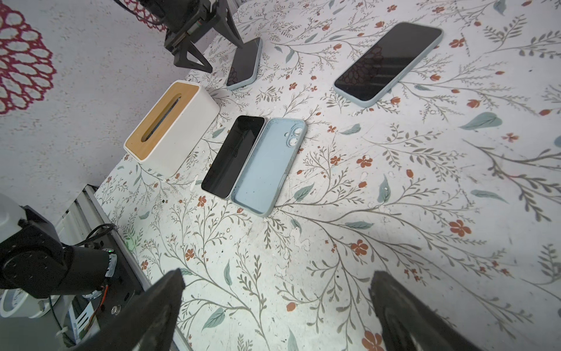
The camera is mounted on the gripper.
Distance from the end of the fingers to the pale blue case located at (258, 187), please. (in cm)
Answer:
20 cm
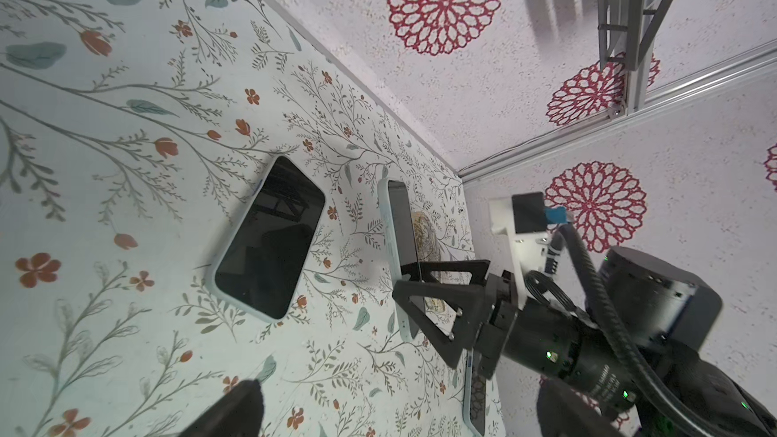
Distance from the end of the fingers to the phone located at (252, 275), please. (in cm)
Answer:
19 cm
